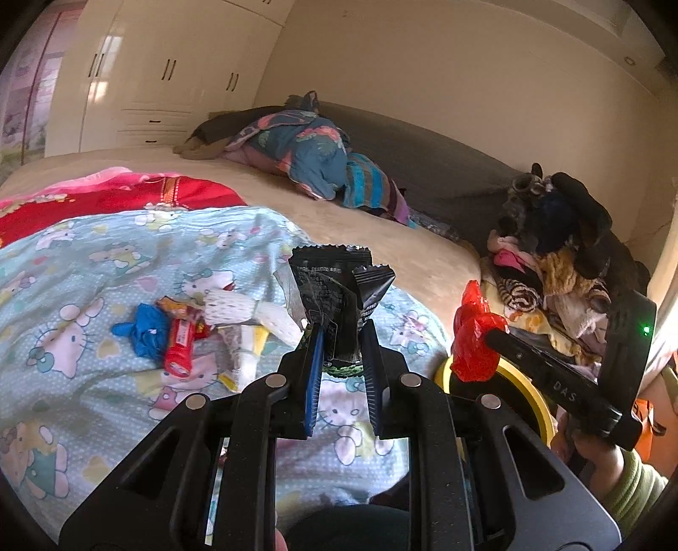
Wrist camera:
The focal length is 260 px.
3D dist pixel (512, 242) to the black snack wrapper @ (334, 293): 118 centimetres.
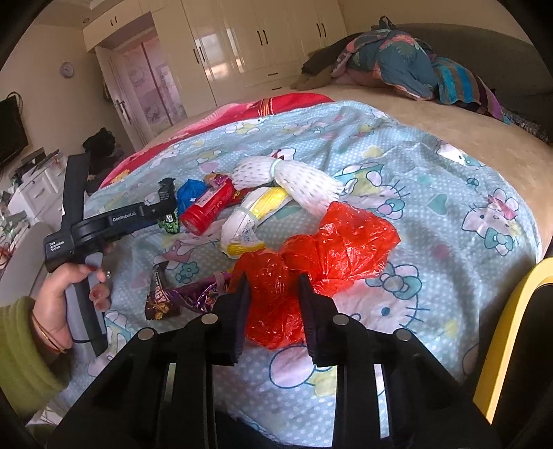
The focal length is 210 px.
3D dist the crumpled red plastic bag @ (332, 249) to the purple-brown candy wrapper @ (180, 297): 12 centimetres.
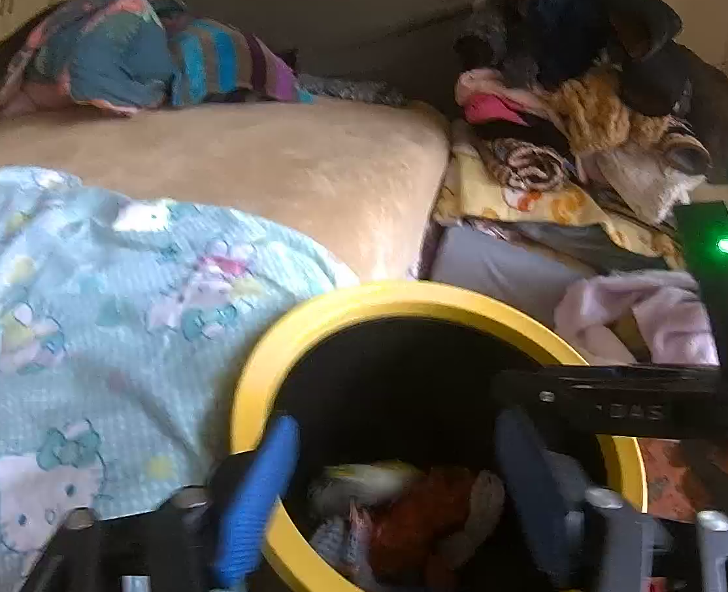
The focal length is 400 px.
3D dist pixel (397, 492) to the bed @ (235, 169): 50 centimetres.
